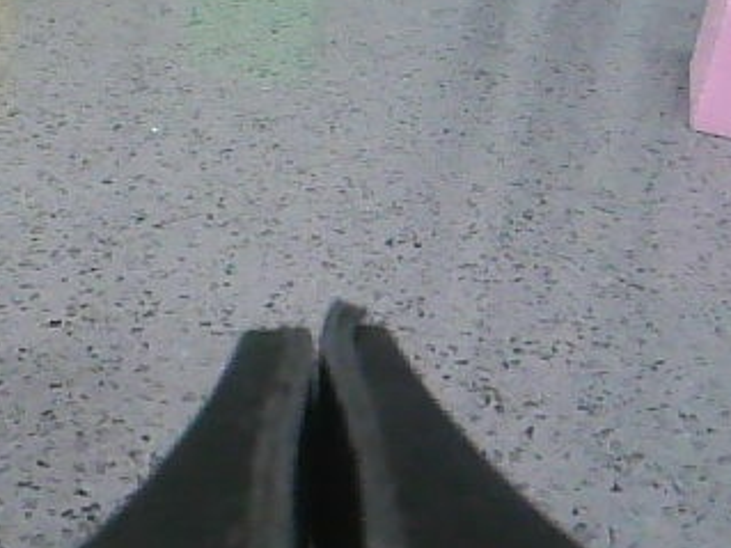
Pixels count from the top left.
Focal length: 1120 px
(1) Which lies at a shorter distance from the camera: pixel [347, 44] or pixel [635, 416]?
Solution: From the camera's viewpoint, the closer of pixel [347, 44] and pixel [635, 416] is pixel [635, 416].
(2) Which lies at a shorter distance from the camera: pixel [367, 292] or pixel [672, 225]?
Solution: From the camera's viewpoint, the closer of pixel [367, 292] and pixel [672, 225] is pixel [367, 292].
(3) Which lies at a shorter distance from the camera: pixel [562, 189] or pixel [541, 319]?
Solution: From the camera's viewpoint, the closer of pixel [562, 189] and pixel [541, 319] is pixel [541, 319].
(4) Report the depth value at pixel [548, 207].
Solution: Pixel [548, 207] appears at a camera distance of 31.8cm.
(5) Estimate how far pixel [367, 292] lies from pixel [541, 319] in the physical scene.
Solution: In the real scene, pixel [541, 319] and pixel [367, 292] are separated by 4.1cm, point to point.
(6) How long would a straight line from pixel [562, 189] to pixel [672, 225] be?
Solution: The straight-line distance between pixel [562, 189] and pixel [672, 225] is 3.2cm.
